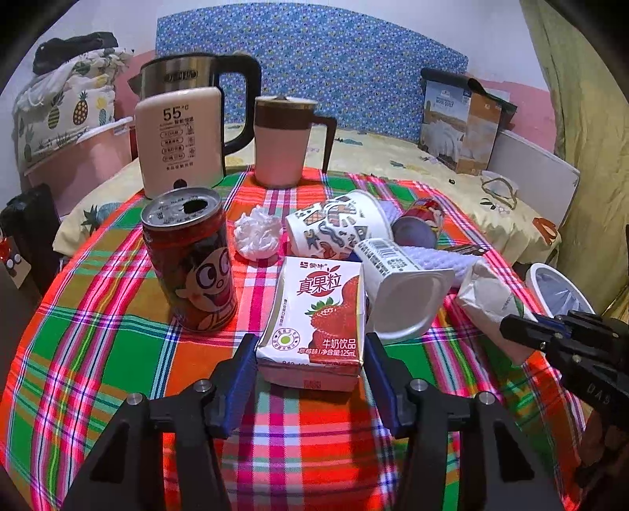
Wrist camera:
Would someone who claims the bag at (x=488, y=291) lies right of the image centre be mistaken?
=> No.
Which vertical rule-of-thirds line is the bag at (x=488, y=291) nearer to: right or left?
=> Right.
